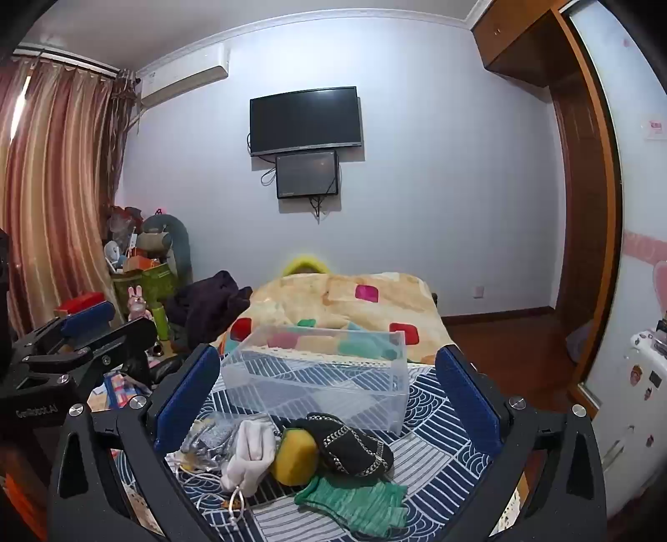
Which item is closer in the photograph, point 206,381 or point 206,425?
point 206,381

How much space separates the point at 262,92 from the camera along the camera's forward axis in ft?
4.72

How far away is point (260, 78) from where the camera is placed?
1409mm

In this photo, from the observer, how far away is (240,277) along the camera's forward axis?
5.944ft

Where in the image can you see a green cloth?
[354, 500]

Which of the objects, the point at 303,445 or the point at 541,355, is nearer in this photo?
the point at 303,445

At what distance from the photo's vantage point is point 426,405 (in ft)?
1.05

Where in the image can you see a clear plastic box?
[321, 375]

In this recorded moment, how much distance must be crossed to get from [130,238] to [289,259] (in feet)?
4.18

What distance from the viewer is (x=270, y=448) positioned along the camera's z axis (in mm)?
218

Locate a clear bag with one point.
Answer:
(208, 437)

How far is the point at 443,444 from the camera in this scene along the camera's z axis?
24.2 cm

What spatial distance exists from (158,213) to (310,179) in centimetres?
125.6

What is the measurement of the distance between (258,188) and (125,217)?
1.14m

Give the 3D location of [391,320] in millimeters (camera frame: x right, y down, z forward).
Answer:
(197, 131, 759)

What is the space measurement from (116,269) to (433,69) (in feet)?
8.87

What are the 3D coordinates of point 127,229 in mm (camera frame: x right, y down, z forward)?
(-1569, -381, 1568)

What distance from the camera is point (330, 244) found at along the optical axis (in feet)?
5.57

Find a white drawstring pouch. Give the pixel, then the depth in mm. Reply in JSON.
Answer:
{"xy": [249, 454], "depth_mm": 204}

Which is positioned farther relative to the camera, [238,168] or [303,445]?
[238,168]

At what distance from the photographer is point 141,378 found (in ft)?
2.06

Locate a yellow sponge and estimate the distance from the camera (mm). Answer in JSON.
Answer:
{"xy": [294, 456], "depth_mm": 197}
